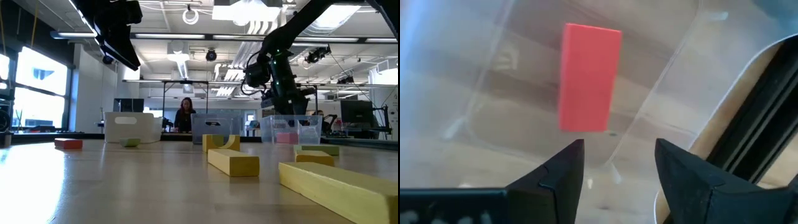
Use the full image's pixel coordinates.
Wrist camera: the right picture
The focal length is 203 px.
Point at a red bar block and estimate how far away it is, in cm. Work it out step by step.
Pixel: (588, 77)
Opposite edges: (580, 131), (593, 26)
Apparent size = √((593 − 580)² + (131 − 26)²) = 106 px
Physical size ≈ 6.0 cm
Depth = focal length × physical size / apparent size = 203 × 6.0 / 106 = 11.5 cm
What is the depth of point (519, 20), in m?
0.125
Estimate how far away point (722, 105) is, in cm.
19.9
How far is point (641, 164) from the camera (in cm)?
20.4
